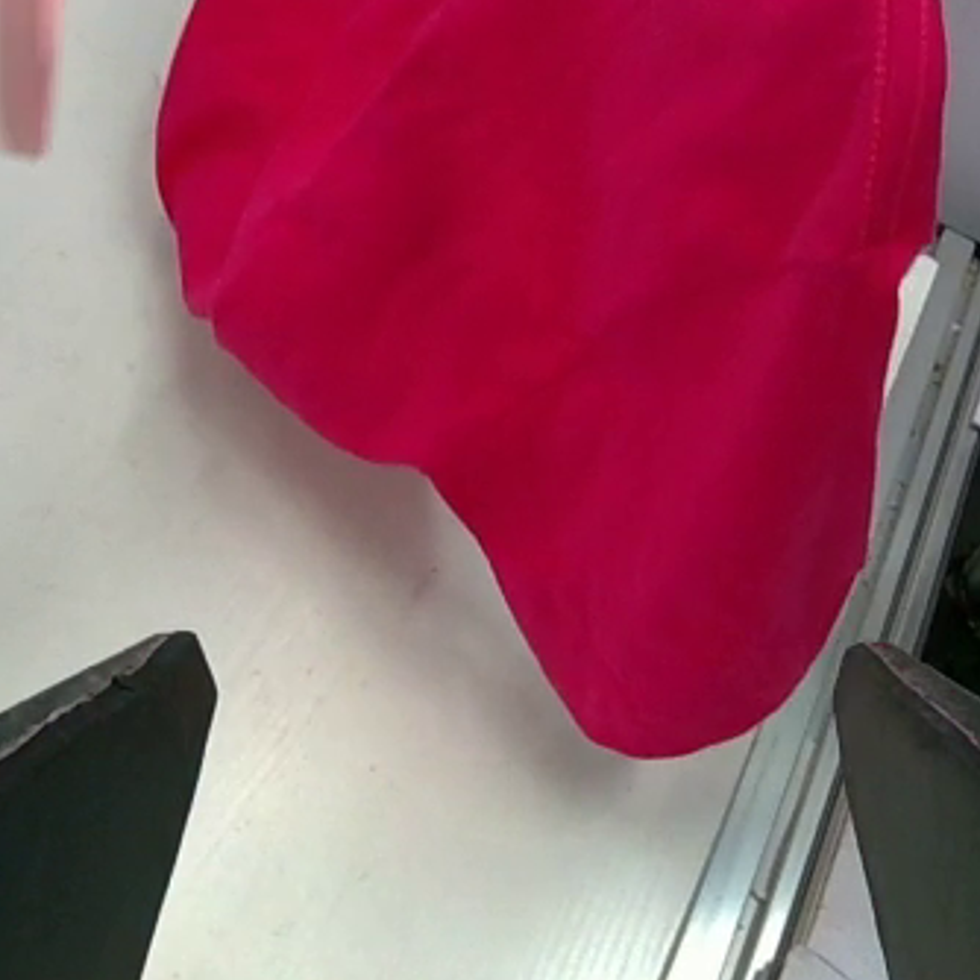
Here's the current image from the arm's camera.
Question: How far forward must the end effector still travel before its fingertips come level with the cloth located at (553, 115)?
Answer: Something like 0.232 m.

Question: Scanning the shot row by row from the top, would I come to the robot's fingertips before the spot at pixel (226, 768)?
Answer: Yes.

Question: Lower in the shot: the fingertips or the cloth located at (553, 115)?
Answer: In the shot, the fingertips appear lower than the cloth located at (553, 115).

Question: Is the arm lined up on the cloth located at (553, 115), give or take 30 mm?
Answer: No.

